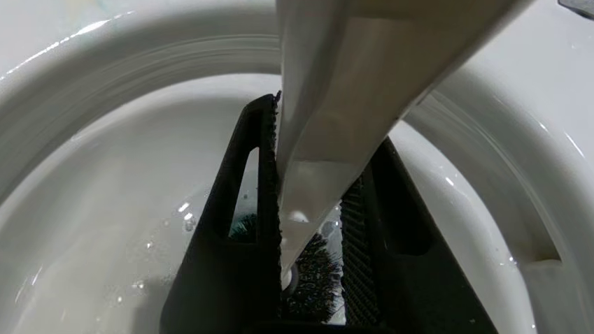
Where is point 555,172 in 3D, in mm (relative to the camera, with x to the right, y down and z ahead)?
(106, 2, 193)

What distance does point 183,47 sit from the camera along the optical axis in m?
0.195

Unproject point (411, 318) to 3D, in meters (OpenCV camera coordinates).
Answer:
(0.018, 0.023, 0.073)

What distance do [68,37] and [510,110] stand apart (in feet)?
0.595

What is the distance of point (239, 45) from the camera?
0.205m

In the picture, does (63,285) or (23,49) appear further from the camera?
(63,285)

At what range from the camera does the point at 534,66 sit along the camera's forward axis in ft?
0.649

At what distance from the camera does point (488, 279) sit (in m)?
0.232

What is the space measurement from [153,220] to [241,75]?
0.370 ft

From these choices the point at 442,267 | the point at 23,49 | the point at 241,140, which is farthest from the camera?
the point at 23,49

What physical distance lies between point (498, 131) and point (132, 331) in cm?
23.5

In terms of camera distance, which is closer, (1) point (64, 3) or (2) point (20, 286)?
(1) point (64, 3)

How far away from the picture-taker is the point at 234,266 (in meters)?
0.078

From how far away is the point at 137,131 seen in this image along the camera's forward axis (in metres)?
0.233

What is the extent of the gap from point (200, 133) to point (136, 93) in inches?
1.92

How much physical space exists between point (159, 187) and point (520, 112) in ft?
0.642

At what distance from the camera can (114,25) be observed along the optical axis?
0.167 meters

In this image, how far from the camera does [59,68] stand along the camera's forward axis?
0.165 metres

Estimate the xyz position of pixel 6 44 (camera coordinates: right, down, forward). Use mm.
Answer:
(-108, -45, 155)

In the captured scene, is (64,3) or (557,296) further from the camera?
(557,296)

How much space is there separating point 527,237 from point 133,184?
206mm

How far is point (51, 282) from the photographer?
0.238 m

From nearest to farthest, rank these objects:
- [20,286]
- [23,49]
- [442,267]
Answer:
[442,267] < [23,49] < [20,286]
